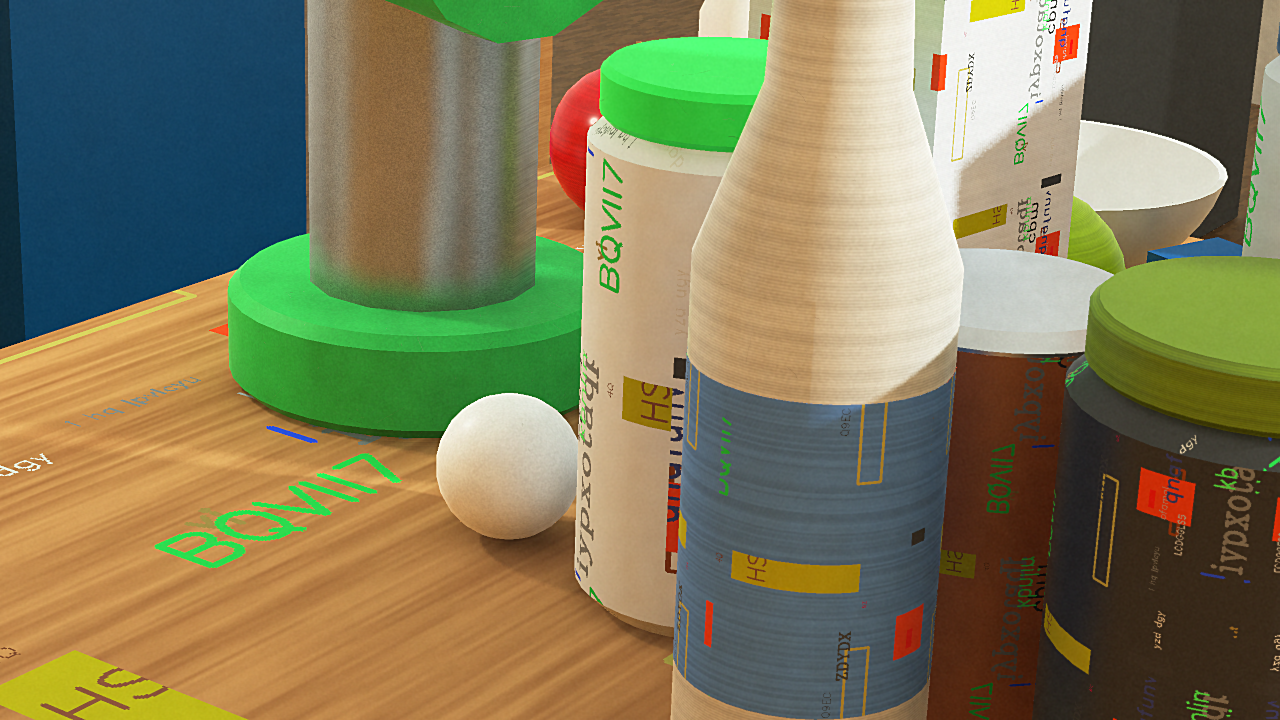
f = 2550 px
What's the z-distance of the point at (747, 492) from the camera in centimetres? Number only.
55.4

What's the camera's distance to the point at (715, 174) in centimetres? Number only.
64.3

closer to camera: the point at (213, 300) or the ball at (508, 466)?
ball at (508, 466)

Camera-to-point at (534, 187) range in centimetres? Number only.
85.0

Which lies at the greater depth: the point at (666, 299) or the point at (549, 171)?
point at (549, 171)

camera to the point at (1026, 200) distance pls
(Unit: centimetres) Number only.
75.2

